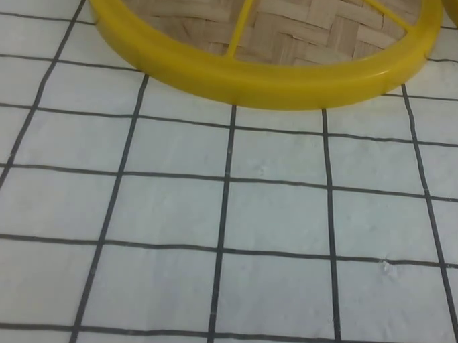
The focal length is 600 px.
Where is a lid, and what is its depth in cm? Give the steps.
Pixel: (263, 8)
Edges: (96, 21), (440, 21)
Span in pixels = 440 - 96 = 344 px
True span ≈ 20.3 cm
Distance = focal length * true span / span in pixels = 600 * 20.3 / 344 = 35.4 cm
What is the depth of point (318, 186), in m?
0.285
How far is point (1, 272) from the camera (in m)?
0.231
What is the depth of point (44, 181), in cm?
26.5
